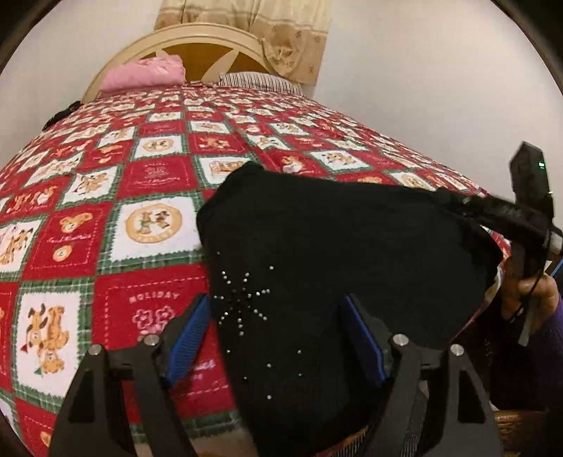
In terms of distance to the camera, which is greater: the point at (325, 65) or the point at (377, 374)? -> The point at (325, 65).
Report the point-to-point distance between the point at (377, 374) and the point at (325, 65). A rough figure will do. -> About 2.27 meters.
Give an estimate of the distance between the point at (291, 137) and the point at (316, 322). A rough figure will do. -> About 0.38 meters.
